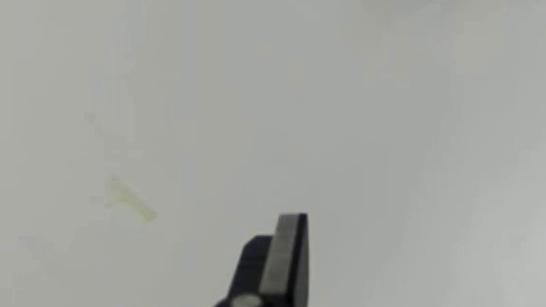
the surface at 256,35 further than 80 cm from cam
No
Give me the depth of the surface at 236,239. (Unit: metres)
It's roughly 0.408 m from the lens.
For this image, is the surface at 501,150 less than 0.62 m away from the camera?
Yes
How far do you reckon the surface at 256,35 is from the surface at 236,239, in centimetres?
Straight line: 13.4 cm.
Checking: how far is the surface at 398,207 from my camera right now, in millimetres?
The depth is 383 mm.
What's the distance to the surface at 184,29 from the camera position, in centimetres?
About 34.0 cm.
